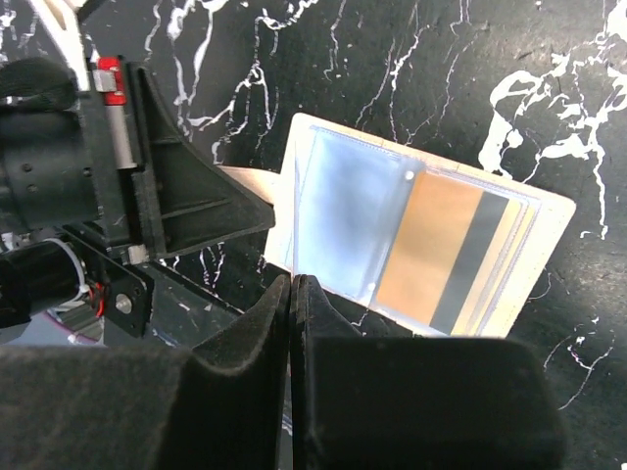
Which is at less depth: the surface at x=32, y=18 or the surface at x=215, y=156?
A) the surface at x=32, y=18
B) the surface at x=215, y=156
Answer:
B
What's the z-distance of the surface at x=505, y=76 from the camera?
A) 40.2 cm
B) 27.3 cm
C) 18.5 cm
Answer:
C
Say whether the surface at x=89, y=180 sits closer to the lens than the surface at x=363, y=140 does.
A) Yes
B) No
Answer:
A
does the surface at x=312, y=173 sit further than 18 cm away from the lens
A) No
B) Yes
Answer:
B
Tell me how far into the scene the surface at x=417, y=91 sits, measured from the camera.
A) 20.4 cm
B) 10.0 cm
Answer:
A
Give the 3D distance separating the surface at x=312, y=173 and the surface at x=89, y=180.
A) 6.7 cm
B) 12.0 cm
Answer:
B
